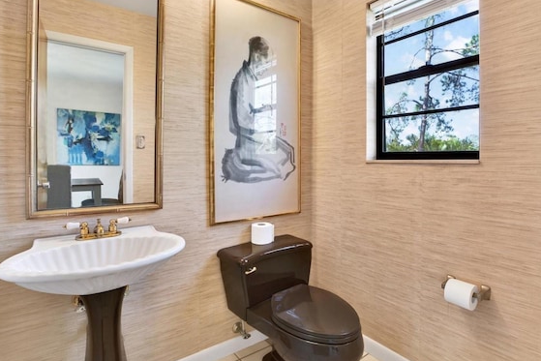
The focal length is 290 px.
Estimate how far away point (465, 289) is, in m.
1.271
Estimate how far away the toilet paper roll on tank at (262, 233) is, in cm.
177.3
